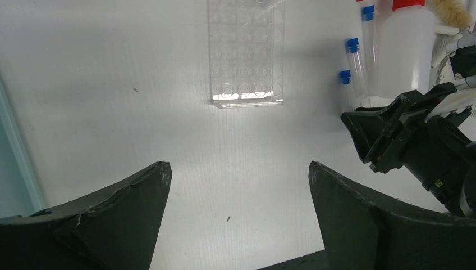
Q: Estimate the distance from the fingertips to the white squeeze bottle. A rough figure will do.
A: The fingertips are 296 millimetres from the white squeeze bottle.
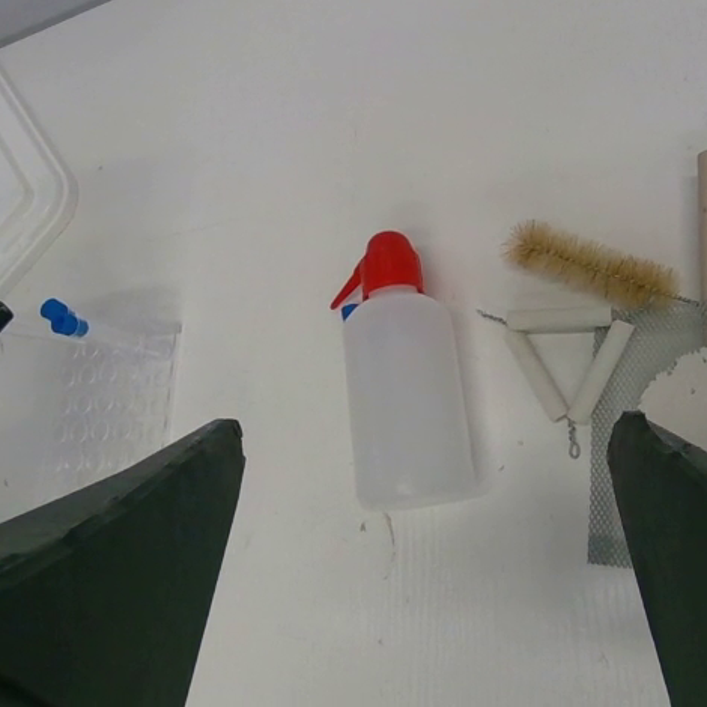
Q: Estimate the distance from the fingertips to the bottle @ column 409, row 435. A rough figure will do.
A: The fingertips are 165 millimetres from the bottle.
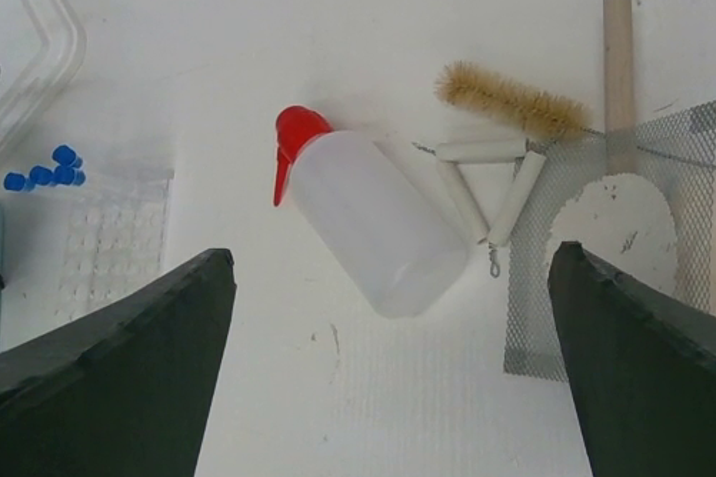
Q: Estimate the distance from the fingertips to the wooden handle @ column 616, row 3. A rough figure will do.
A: The fingertips are 226 millimetres from the wooden handle @ column 616, row 3.
